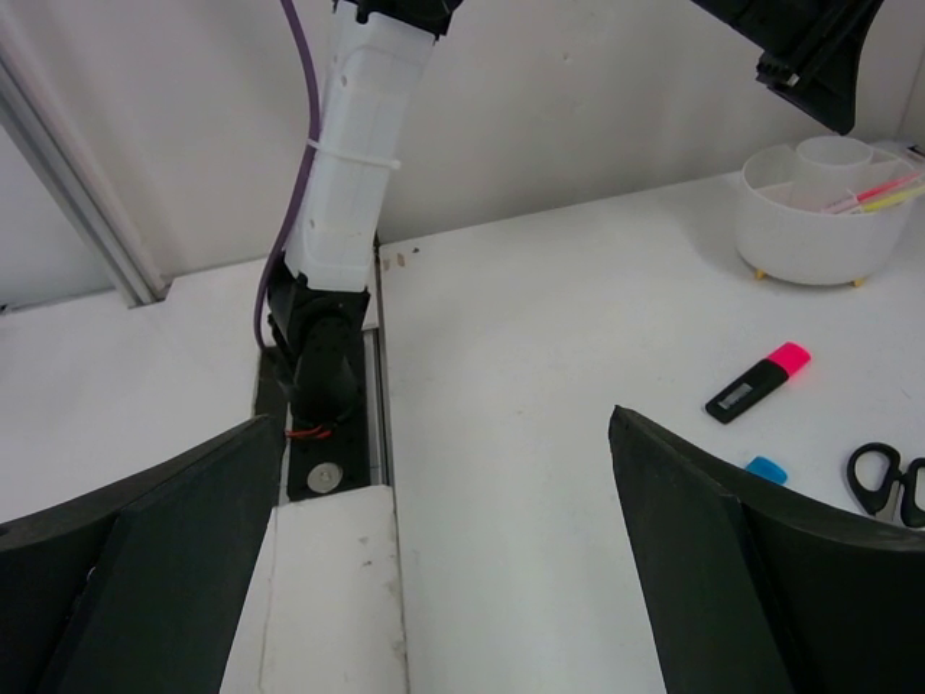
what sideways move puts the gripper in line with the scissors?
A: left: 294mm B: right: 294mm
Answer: B
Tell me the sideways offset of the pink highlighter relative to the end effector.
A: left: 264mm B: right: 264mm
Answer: B
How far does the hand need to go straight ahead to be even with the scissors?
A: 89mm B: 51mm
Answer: A
